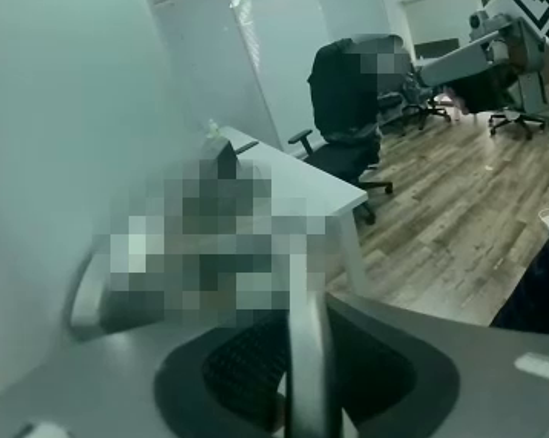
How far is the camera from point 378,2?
2207 millimetres

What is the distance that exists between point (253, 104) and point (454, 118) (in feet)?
8.124

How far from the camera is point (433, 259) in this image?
42.72 inches

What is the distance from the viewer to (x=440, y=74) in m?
0.181

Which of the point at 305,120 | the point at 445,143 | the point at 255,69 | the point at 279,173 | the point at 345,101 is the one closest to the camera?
the point at 279,173

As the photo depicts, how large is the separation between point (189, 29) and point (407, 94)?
8.422ft

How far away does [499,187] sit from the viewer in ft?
3.841

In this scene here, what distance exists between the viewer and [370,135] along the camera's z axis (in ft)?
4.322

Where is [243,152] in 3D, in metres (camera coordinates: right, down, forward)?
(-0.180, -0.367, 1.242)

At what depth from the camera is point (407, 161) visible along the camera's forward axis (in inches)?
73.80

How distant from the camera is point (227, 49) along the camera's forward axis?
2.075 meters

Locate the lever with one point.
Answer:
(305, 362)

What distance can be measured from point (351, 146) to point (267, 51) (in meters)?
1.718

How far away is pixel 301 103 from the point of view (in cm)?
262.4

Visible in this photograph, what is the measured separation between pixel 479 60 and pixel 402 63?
2.714 meters

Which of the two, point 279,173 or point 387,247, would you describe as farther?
point 387,247

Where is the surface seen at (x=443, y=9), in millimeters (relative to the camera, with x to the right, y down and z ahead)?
(2221, -2728, 1792)

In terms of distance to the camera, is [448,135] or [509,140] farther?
[448,135]
